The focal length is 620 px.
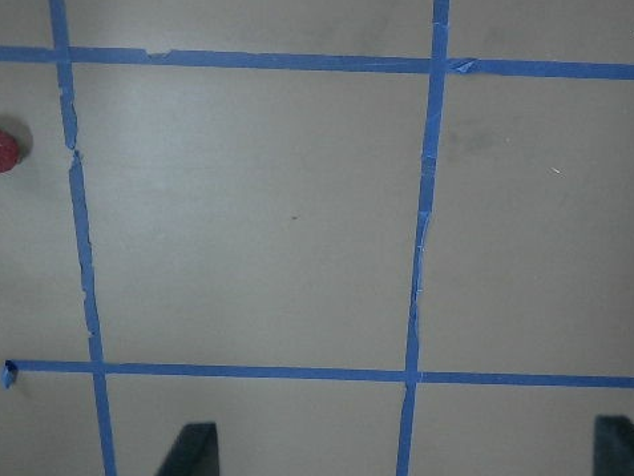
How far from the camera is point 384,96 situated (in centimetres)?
40.1

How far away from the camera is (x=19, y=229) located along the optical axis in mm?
452

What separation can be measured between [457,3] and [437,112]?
0.227 ft

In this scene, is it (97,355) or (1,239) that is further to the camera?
(97,355)

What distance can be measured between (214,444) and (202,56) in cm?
30.5

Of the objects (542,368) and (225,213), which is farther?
(542,368)

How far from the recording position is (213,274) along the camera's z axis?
45.7 centimetres

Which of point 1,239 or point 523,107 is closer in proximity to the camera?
point 523,107

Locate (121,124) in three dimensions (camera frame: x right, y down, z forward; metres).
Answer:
(-0.130, -0.076, 0.419)

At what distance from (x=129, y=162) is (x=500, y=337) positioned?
297mm

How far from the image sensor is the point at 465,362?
18.62 inches

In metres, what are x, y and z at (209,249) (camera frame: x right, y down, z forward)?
(-0.077, 0.008, 0.450)

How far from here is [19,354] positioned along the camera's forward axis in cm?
49.2

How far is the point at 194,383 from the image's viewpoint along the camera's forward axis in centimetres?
49.3

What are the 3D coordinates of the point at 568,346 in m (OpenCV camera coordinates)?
(0.191, 0.083, 0.463)

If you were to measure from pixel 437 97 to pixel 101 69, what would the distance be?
220 millimetres

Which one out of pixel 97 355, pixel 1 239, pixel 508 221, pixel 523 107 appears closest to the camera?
pixel 523 107

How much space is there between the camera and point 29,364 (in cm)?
49.5

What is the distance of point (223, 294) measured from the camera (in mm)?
463

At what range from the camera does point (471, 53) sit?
0.387 metres

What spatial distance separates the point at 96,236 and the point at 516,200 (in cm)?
29.8

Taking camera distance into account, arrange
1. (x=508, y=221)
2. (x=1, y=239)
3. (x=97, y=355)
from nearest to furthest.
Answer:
(x=508, y=221) → (x=1, y=239) → (x=97, y=355)

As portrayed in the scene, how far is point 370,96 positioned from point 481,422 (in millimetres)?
275
